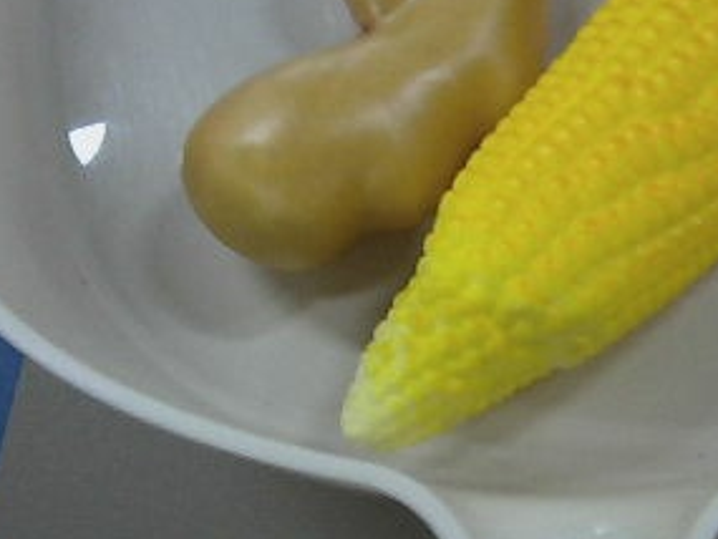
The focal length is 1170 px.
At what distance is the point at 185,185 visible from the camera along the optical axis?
0.219 m

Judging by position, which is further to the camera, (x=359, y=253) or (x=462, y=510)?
(x=359, y=253)

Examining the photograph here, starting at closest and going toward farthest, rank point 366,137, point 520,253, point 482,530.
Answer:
point 482,530 → point 520,253 → point 366,137

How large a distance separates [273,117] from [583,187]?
0.057 metres

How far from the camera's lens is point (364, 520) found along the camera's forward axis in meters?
0.265

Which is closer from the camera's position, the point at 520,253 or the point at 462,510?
the point at 462,510

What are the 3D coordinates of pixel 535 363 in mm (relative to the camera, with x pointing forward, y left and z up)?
(196, -30, -16)

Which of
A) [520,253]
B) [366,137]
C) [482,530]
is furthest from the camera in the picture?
[366,137]

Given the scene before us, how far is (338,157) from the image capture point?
210mm

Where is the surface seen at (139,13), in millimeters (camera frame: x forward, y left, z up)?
(255, 45, 53)

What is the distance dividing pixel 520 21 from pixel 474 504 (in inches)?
3.98

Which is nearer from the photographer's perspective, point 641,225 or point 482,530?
point 482,530

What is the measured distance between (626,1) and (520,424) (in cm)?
7.7

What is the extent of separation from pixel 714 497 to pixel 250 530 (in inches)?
5.49

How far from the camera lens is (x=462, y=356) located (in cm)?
19.3

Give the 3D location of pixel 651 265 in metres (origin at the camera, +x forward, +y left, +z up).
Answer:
(0.193, -0.049, 0.001)

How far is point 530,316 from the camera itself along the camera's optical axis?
0.189 m

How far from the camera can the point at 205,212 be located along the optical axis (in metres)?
0.215

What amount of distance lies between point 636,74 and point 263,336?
0.084 m

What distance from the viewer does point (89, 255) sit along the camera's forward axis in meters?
0.230

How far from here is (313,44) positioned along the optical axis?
0.248 metres

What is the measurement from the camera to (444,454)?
20.1 centimetres

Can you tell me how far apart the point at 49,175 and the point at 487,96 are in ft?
0.278
